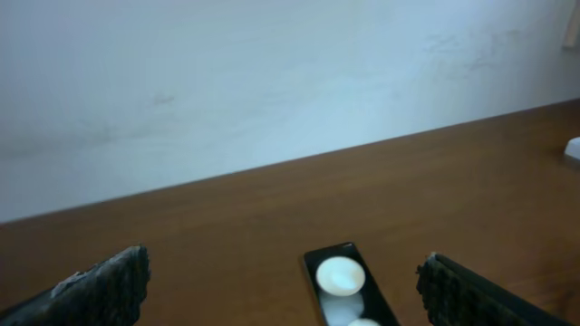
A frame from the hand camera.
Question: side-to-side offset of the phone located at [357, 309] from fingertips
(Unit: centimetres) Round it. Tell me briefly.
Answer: Estimate: 7 centimetres right.

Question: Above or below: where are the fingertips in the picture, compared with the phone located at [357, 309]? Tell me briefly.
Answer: The fingertips appear above the phone located at [357, 309] in the picture.

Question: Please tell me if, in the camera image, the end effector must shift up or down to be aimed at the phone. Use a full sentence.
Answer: It has to go down to point at the phone.

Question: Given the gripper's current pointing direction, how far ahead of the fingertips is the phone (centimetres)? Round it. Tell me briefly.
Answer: About 14 centimetres along the axis.

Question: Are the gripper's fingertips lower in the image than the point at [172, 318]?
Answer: No.

